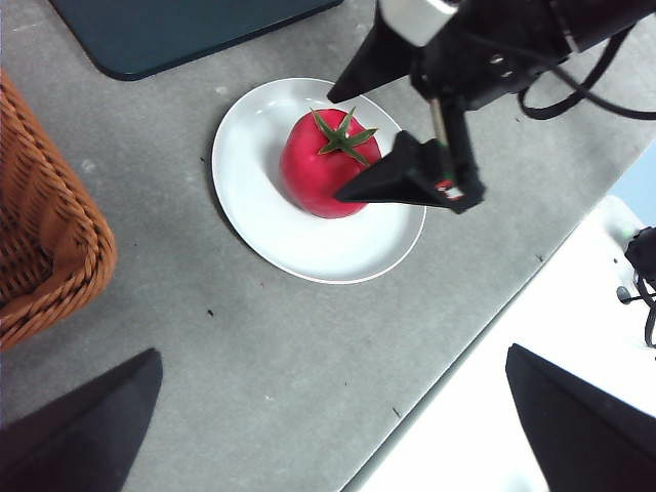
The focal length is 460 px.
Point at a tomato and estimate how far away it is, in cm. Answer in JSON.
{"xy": [329, 149], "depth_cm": 33.4}
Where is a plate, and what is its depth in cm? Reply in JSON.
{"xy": [350, 250], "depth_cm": 38.9}
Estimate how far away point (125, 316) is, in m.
0.314
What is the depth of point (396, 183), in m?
0.291
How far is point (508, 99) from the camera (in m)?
0.528
